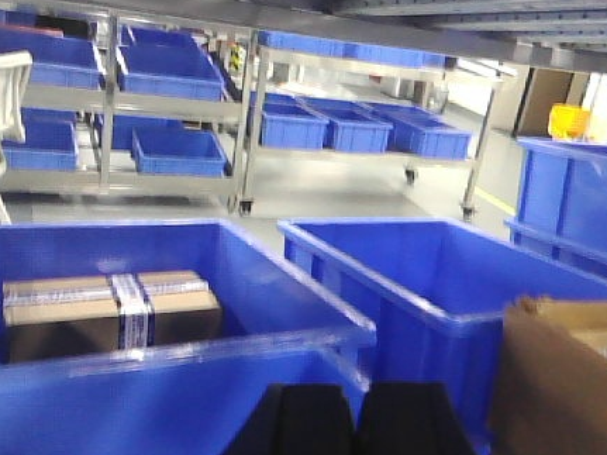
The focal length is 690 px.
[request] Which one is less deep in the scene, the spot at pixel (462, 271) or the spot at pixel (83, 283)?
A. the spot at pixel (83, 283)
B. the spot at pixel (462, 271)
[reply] A
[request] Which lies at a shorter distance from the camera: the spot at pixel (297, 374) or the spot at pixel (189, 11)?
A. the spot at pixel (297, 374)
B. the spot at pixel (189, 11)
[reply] A
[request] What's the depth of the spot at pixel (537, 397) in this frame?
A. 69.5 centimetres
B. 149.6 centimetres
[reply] A
